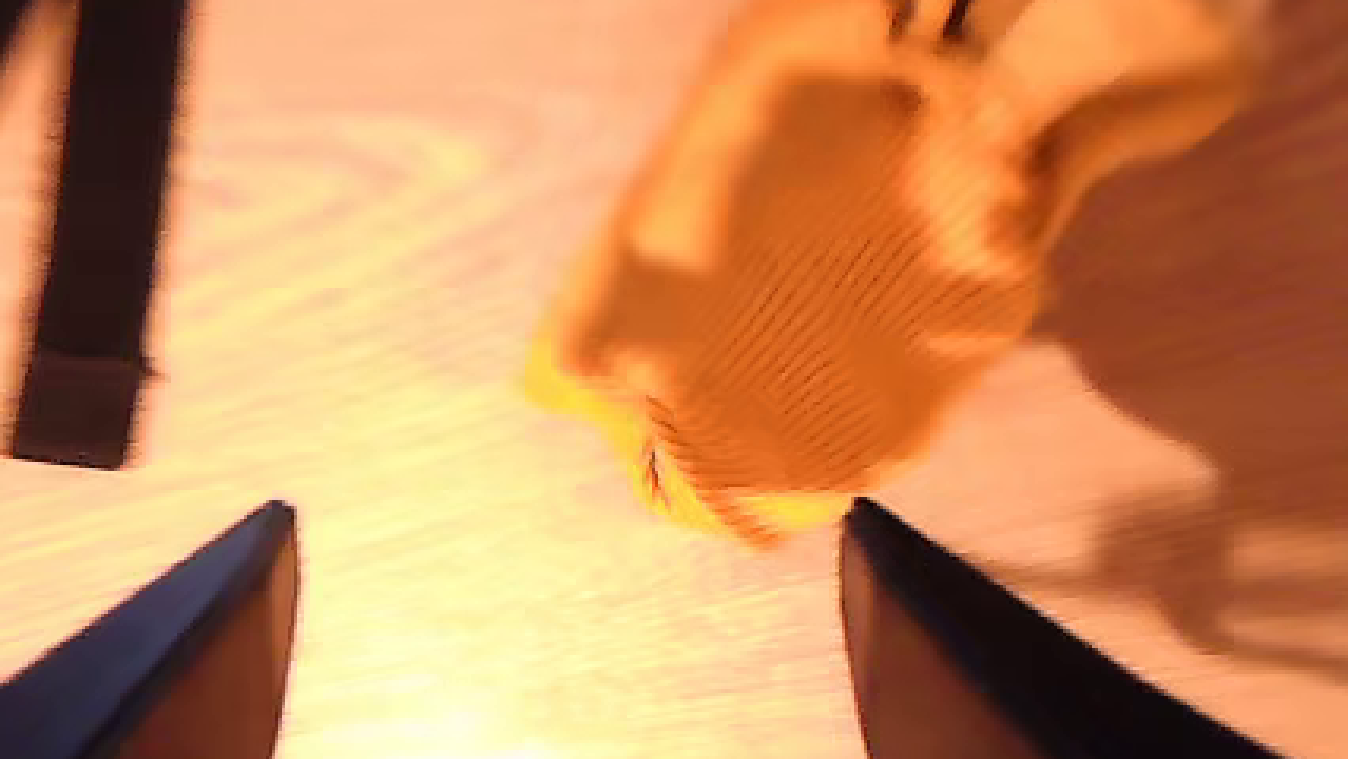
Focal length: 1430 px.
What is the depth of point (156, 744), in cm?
9.5
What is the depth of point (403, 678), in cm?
27.4
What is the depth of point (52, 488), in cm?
29.1
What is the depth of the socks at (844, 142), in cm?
24.5
